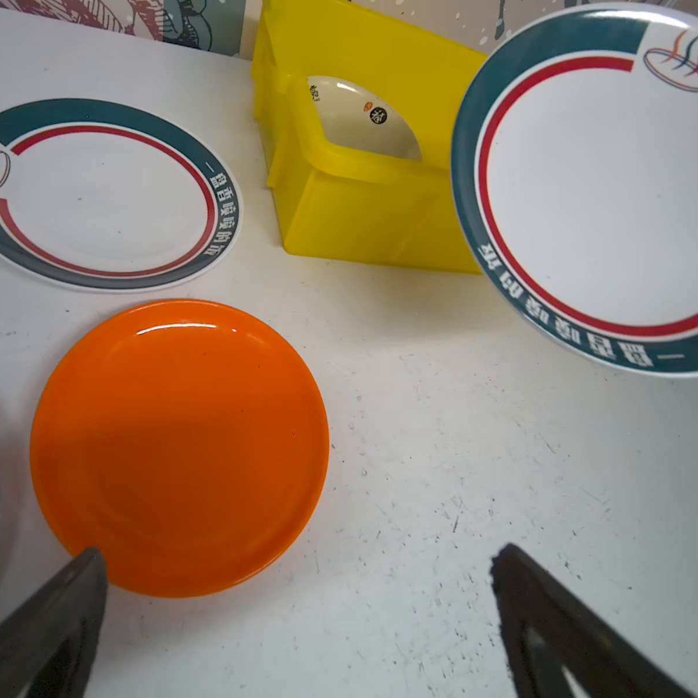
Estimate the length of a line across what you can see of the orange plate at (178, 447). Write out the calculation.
Real size ~ 14.9 cm
Edges: (62, 361), (299, 533)
Apparent size = sqrt((299 - 62)**2 + (533 - 361)**2) = 293 px
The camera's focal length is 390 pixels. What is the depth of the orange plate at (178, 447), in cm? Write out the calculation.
Distance = focal length * real size / apparent size = 390 * 14.9 / 293 = 19.8 cm
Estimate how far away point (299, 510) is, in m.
0.216
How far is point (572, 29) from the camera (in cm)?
20.3
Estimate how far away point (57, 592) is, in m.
0.078
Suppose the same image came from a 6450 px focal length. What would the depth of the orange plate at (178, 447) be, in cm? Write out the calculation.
Distance = focal length * real size / apparent size = 6450 * 14.9 / 293 = 328.0 cm
